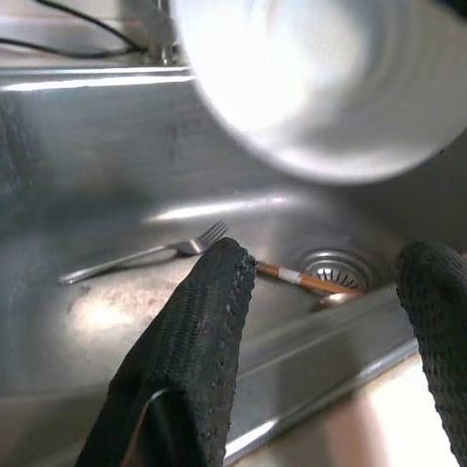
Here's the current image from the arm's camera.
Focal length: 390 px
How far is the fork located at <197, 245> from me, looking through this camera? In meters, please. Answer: 0.471
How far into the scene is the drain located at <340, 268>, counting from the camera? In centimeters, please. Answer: 48.9
